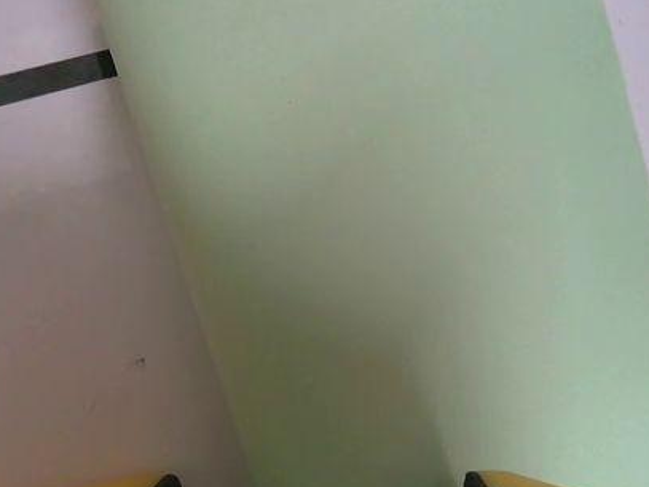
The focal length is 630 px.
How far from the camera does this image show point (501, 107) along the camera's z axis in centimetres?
11.5

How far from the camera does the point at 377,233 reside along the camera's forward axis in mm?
105

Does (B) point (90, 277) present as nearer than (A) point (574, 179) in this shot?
Yes

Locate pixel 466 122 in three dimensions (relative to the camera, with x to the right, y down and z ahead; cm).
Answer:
(2.5, -2.1, 11.2)

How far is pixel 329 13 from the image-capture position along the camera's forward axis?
0.341 ft

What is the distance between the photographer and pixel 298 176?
0.101 metres

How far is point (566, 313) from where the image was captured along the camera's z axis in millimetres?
117

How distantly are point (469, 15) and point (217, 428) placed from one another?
8.2 cm

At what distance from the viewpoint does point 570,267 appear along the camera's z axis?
11.8cm

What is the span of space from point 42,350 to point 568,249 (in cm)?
9.2

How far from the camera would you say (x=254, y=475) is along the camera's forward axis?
0.314 feet

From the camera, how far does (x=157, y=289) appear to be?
0.092 m

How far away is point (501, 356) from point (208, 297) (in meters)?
0.053

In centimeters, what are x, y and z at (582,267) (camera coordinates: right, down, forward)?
(4.8, 0.5, 11.9)

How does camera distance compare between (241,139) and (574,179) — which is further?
(574,179)

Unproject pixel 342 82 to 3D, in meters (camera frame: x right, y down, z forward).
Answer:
(0.003, -0.026, 0.104)

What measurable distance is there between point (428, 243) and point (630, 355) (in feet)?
0.160

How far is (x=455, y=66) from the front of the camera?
0.112m

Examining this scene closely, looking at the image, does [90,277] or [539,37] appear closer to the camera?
[90,277]

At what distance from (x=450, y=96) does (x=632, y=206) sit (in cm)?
4.4

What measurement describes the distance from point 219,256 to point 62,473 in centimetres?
3.8
